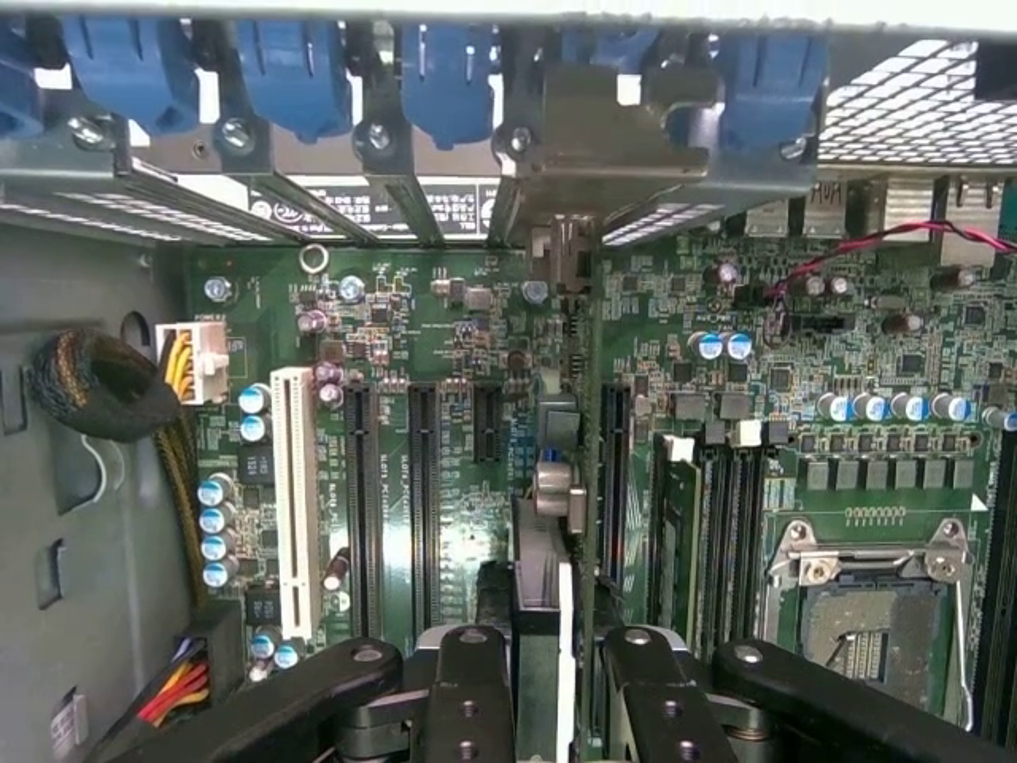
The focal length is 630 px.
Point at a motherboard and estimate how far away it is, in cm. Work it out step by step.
Position in the image: (796, 449)
Edge pixels: (226, 403), (994, 489)
Span in the image = sqrt((994 - 226)^2 + (489 - 403)^2) = 773 px
Physical span: about 26.5 cm
Depth = focal length * physical span / span in the image = 630 * 26.5 / 773 = 21.6 cm
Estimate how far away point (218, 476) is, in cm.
20.2
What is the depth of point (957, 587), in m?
0.220
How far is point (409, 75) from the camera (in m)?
0.077
